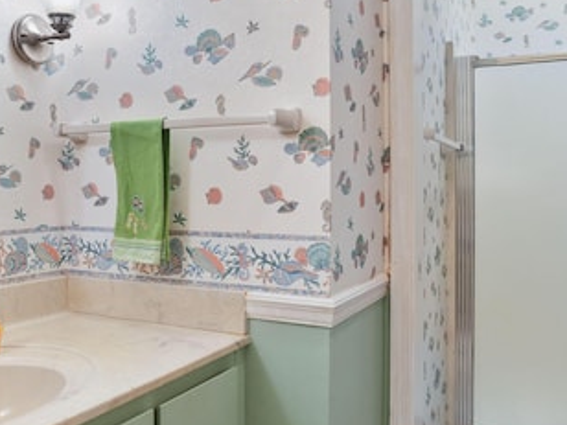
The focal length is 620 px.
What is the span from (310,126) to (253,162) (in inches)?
6.6

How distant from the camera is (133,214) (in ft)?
5.23

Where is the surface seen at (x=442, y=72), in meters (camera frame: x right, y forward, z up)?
(0.66, 2.71, 0.59)

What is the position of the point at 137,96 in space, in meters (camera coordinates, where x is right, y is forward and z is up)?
(-0.40, 1.67, 0.32)

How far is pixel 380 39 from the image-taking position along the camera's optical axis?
1822mm

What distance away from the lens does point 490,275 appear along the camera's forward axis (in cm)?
288

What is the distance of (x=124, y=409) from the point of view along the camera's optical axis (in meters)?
1.10

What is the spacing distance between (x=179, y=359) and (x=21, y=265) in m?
0.61

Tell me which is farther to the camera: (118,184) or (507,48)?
(507,48)

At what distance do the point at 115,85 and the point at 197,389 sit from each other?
2.87 feet

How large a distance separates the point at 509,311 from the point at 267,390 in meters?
1.68

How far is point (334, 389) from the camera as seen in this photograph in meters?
1.50

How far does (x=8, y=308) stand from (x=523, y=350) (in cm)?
220

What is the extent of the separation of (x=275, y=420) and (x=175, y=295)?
1.32ft

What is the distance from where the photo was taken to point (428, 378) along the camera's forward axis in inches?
97.5

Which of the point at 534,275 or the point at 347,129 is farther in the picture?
the point at 534,275

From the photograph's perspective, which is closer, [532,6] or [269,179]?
[269,179]

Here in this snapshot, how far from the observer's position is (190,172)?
1.61 metres

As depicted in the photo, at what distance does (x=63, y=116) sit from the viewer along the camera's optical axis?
1.76m

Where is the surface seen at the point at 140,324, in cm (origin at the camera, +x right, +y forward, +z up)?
(-38, 161, -30)

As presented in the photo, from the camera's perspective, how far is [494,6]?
316 cm
